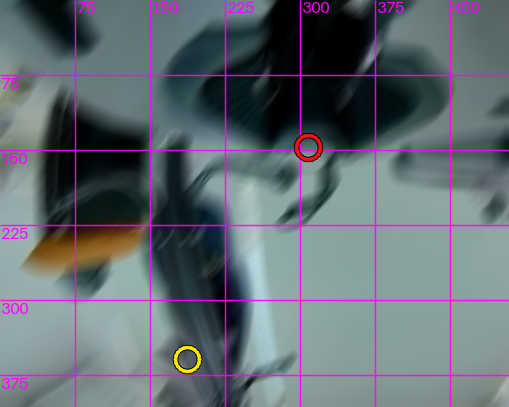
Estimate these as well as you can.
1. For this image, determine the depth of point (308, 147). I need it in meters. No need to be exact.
Looks like 0.10 meters.
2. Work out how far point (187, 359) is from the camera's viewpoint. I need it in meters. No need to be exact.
Its depth is about 0.18 meters.
